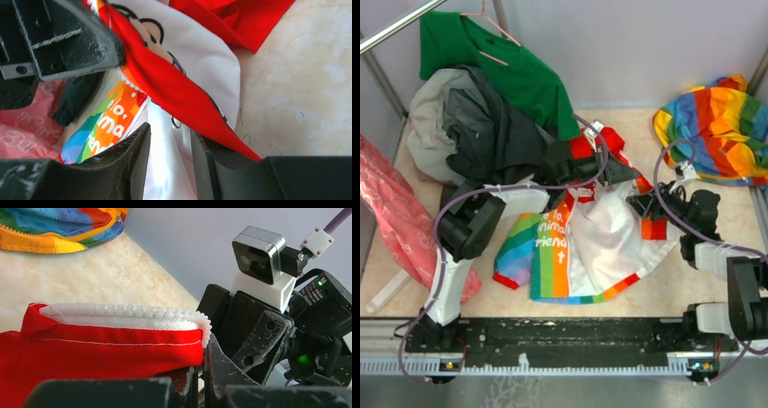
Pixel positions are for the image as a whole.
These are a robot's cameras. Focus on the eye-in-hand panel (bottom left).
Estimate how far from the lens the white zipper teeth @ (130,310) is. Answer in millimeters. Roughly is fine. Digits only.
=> 108
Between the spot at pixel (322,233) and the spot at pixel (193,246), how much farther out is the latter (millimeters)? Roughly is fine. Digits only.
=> 411
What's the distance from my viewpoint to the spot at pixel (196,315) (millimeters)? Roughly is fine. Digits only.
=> 115
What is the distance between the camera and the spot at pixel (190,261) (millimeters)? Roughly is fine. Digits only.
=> 616
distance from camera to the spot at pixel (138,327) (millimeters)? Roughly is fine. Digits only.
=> 108
